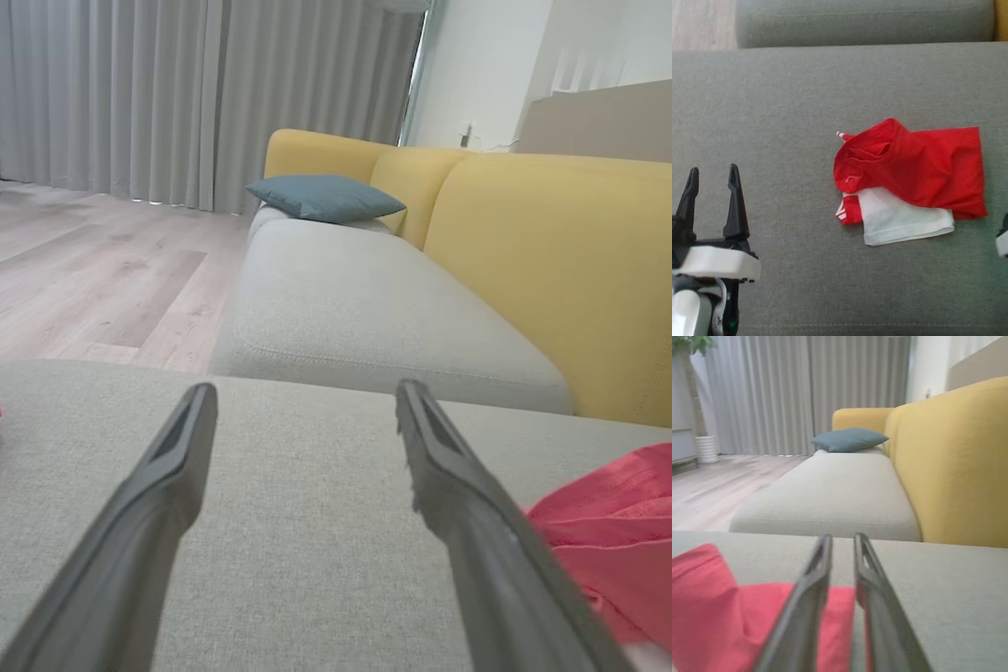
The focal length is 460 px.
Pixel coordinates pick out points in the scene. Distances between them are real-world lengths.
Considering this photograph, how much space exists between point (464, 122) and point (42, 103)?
299.5cm

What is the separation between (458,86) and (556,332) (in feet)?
6.88

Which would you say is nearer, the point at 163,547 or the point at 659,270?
the point at 163,547

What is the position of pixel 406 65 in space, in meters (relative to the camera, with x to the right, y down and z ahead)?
(0.508, -1.971, 3.404)

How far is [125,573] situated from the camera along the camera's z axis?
0.06 meters

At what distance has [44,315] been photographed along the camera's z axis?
1348mm

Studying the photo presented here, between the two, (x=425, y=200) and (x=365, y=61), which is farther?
(x=365, y=61)

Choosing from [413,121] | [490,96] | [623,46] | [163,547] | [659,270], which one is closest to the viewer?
[163,547]

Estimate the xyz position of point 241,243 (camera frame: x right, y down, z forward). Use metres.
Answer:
(-0.569, -0.557, 2.729)

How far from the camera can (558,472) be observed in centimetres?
39.1

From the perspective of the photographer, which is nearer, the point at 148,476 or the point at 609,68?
the point at 148,476

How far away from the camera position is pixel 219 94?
335.0 centimetres

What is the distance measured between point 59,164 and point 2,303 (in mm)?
2575

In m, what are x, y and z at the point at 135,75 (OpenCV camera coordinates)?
(-1.434, -1.876, 3.210)

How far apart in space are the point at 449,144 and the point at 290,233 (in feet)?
5.03

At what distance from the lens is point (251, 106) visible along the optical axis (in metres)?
3.40

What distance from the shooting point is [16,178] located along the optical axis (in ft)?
11.06

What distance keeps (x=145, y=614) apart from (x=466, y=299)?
0.99 meters

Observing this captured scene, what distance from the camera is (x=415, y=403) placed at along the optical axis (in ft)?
0.32

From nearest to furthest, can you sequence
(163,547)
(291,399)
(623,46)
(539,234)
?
(163,547) < (291,399) < (539,234) < (623,46)

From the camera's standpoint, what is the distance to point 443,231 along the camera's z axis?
1522 millimetres

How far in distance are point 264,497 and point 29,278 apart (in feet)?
5.64

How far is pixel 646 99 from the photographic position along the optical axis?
1.18 m
